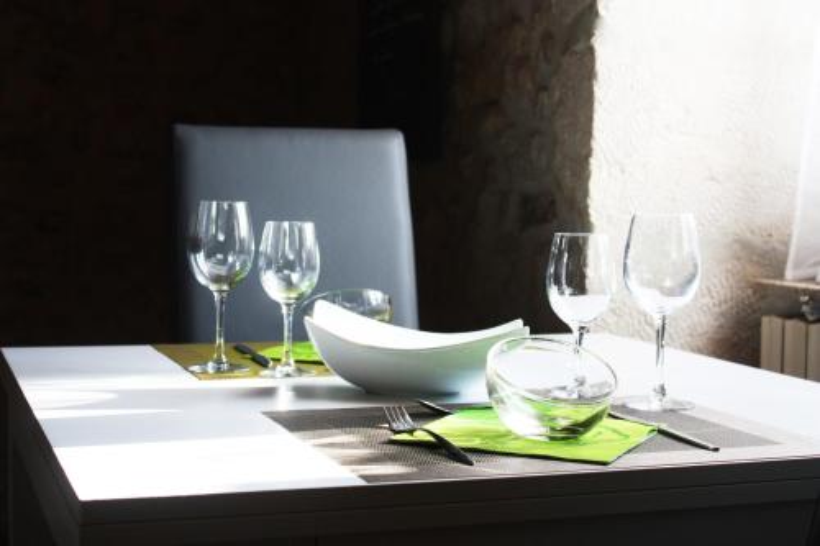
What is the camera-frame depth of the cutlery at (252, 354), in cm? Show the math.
Opposite edges: (235, 344), (270, 366)
Real size across the line of sight ≈ 5.7 cm
Size in pixels = √((270 − 235)² + (366 − 344)²) = 41 px
Focal length ≈ 1210 px
Depth = focal length × real size / size in pixels = 1210 × 5.7 / 41 = 168.2 cm
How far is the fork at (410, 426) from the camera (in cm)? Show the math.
Opposite edges: (392, 405), (471, 466)
Real size across the line of sight ≈ 9.6 cm
Size in pixels = √((471 − 392)² + (466 − 405)²) = 100 px
Depth = focal length × real size / size in pixels = 1210 × 9.6 / 100 = 116.2 cm
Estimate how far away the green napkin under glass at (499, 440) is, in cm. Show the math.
Opposite edges: (393, 435), (627, 453)
Real size across the line of sight ≈ 22.2 cm
Size in pixels = √((627 − 393)² + (453 − 435)²) = 235 px
Depth = focal length × real size / size in pixels = 1210 × 22.2 / 235 = 114.3 cm
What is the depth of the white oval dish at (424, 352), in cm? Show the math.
Opposite edges: (310, 311), (528, 333)
Real size across the line of sight ≈ 25.1 cm
Size in pixels = √((528 − 310)² + (333 − 311)²) = 219 px
Depth = focal length × real size / size in pixels = 1210 × 25.1 / 219 = 138.7 cm
